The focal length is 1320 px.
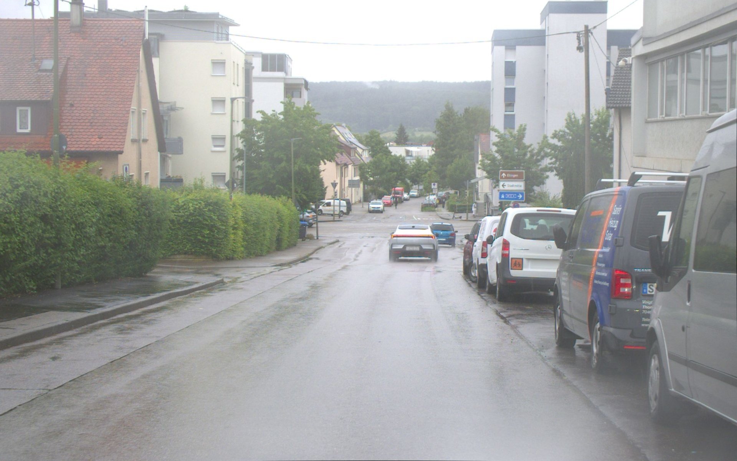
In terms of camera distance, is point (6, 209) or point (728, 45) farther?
point (728, 45)

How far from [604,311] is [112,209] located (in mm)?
15222

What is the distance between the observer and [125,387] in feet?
39.4

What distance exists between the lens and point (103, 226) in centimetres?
2619

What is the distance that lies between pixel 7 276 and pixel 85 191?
4.58 m

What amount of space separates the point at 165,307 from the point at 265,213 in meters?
29.8

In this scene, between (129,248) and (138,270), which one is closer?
(129,248)

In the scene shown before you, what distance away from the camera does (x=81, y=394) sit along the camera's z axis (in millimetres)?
11486

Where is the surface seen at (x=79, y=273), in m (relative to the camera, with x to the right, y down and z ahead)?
(-5.51, 0.91, 25.27)

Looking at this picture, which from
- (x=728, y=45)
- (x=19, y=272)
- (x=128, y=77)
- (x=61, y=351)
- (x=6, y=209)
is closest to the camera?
(x=61, y=351)

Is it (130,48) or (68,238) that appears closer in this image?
(68,238)

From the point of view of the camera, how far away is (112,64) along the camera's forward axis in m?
51.6

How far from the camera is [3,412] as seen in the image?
1053cm

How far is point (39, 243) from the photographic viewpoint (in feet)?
71.9

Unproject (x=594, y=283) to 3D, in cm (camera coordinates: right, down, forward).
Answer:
(216, 54, 1246)

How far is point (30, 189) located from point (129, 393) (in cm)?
1066

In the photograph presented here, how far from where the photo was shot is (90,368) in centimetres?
1376

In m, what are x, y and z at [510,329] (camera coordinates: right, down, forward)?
(2.86, 2.02, 25.95)

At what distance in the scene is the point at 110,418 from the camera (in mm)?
10181

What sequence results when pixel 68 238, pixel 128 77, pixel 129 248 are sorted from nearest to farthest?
pixel 68 238 < pixel 129 248 < pixel 128 77

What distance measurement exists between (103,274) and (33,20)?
28.4 m

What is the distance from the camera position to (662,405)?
9.94 meters

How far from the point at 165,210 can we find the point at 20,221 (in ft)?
36.0
